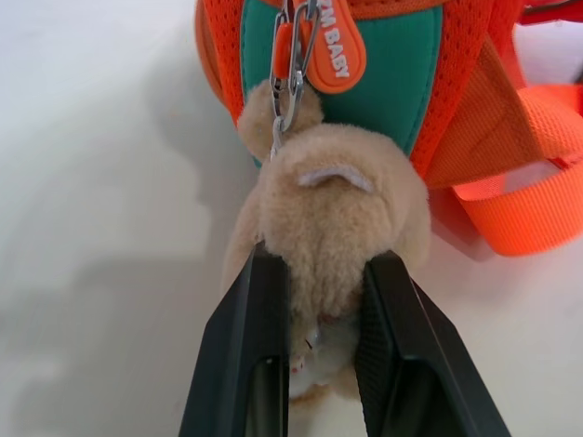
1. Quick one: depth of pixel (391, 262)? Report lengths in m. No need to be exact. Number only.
0.07
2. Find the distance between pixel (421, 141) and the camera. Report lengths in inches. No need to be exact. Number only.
4
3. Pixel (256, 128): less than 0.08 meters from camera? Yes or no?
No
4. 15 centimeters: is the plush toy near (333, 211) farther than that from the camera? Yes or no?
No
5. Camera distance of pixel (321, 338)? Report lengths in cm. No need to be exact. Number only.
8
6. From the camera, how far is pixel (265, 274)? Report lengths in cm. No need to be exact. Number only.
7
